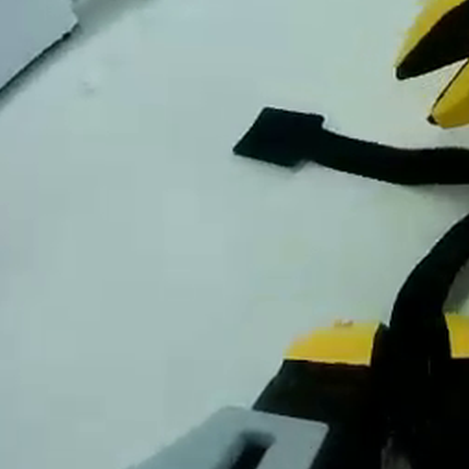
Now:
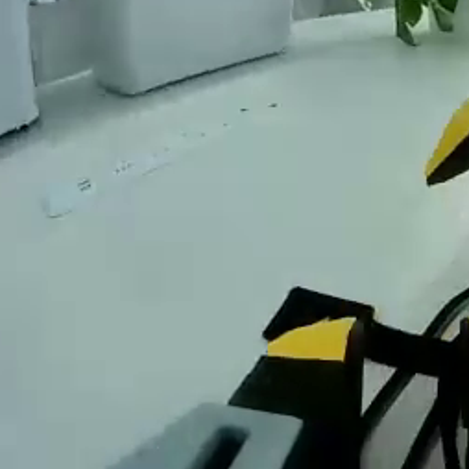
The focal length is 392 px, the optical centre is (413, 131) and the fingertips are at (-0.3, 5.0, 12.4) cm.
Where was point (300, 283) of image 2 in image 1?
[271, 104]
